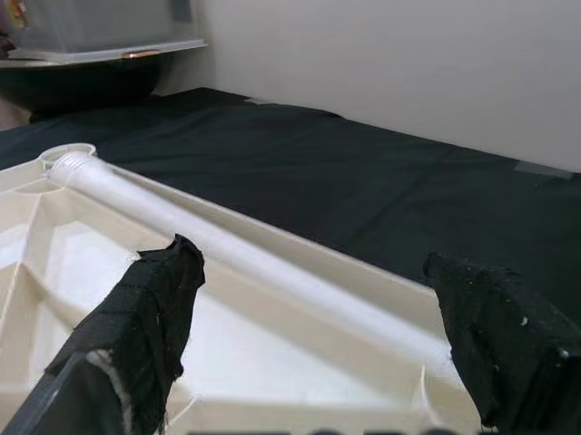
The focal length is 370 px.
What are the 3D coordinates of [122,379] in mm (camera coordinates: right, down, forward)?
(-29, 27, 62)

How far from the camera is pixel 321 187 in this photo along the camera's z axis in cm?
39.5

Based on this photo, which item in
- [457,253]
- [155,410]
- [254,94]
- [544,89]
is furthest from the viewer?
[254,94]

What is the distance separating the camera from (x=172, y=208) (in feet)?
0.879

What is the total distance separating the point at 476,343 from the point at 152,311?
67 millimetres

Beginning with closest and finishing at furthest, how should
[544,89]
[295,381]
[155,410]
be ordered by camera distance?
[155,410] < [295,381] < [544,89]

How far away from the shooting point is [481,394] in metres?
0.075

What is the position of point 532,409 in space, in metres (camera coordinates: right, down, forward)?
(0.041, 0.033, 0.065)

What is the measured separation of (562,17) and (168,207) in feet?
1.511

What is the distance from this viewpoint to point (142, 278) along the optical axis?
75 mm

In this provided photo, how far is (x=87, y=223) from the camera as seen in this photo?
30.8cm

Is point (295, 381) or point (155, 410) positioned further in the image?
point (295, 381)

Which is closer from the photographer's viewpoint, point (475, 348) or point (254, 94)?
point (475, 348)

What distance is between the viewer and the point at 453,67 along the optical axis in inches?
19.35

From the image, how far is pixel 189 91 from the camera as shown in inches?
31.56

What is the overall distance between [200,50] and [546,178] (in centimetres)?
69.0

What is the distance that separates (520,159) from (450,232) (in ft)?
0.808

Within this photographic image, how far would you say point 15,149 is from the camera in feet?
1.622

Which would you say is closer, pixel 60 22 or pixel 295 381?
pixel 295 381

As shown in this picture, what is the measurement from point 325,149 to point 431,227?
207 millimetres

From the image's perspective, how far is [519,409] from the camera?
0.067m

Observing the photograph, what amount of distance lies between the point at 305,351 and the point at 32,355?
147 millimetres

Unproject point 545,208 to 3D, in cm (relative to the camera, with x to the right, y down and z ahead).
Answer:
(24.2, -1.1, 35.7)
